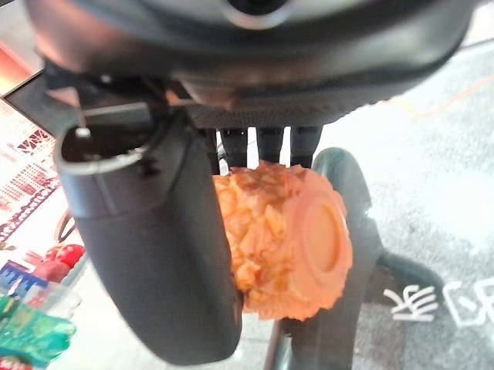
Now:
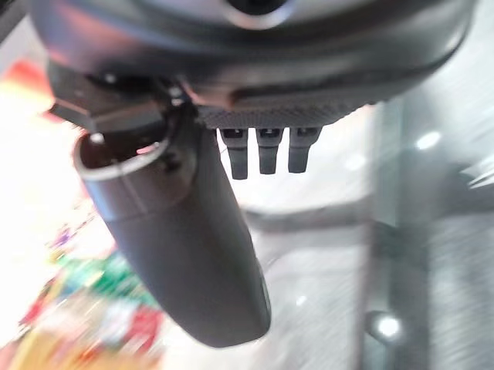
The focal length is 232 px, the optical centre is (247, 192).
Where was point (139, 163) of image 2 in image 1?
moved
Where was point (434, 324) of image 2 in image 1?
out of view
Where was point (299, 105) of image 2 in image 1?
on the gripper
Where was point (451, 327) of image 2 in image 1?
out of view
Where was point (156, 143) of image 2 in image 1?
moved
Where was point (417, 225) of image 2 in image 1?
[324, 354]
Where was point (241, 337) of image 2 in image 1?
on the gripper
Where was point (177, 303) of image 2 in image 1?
on the gripper
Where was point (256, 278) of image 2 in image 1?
on the gripper
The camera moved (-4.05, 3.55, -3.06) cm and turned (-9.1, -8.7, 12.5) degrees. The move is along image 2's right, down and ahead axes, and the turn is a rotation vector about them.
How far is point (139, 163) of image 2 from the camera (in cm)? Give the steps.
In image 1: it moved, so can't triangulate
Depth by eye ≈ 4.9 cm
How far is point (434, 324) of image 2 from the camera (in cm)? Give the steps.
In image 1: out of view, so can't triangulate
Depth by eye ≈ 14.2 cm
